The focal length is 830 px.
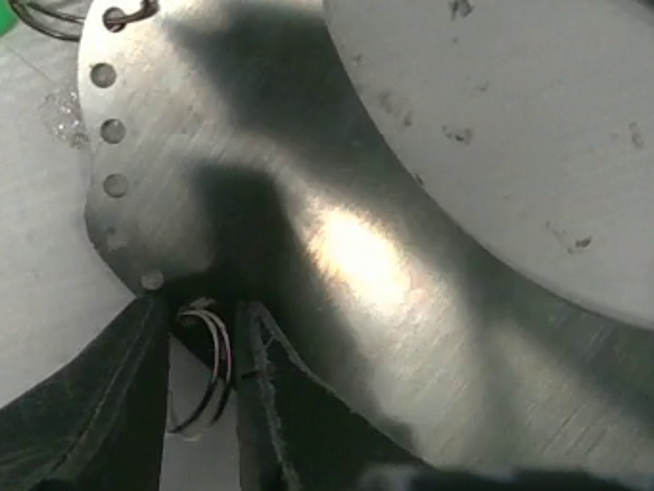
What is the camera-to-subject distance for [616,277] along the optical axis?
6.49 inches

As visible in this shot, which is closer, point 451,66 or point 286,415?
point 286,415

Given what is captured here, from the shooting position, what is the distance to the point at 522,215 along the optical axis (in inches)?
6.26

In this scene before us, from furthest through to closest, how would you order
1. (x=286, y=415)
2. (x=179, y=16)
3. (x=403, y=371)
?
(x=403, y=371) → (x=179, y=16) → (x=286, y=415)

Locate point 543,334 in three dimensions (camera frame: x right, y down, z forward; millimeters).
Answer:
(40, 17, 164)

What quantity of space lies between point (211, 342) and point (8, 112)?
55 millimetres

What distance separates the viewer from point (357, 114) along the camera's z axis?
149mm

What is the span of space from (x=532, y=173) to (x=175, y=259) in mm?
67

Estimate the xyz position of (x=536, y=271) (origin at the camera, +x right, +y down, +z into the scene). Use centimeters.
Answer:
(3.9, 0.5, 16.2)

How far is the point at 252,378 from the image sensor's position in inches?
4.21

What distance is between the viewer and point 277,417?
91 millimetres

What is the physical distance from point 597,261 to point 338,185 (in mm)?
52

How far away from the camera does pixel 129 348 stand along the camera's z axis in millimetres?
113

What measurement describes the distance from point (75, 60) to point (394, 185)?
0.199ft

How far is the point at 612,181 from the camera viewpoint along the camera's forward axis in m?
0.16

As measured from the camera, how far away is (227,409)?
159 mm
